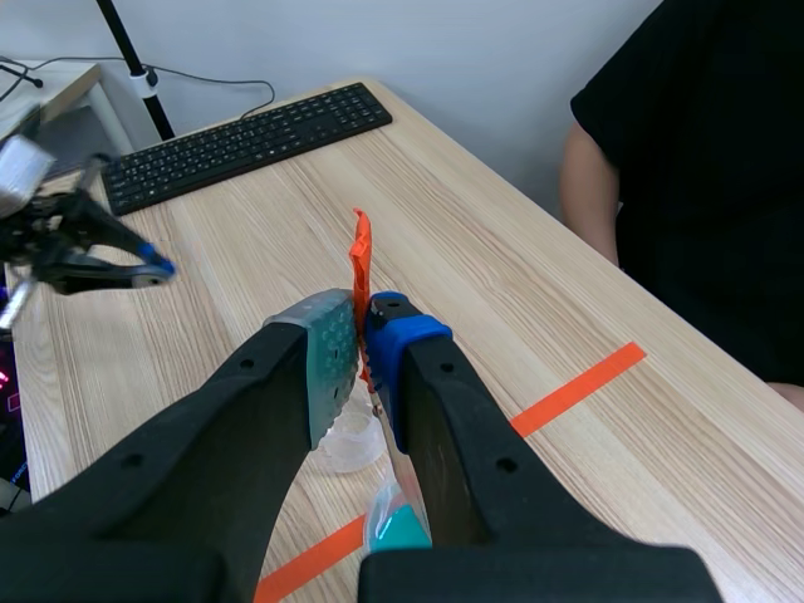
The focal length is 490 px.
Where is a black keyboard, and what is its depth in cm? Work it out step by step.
Location: (143, 179)
Edge pixels: (106, 191), (377, 100)
Apparent size = sqrt((377 - 106)^2 + (191 - 100)^2) = 286 px
Real size: about 41.6 cm
Distance from the camera = focal length * real size / apparent size = 490 * 41.6 / 286 = 71.3 cm
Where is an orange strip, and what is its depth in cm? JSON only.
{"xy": [319, 558], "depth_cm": 37.9}
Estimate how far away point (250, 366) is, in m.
0.088
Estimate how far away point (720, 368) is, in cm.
46.9
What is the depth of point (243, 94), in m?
0.932
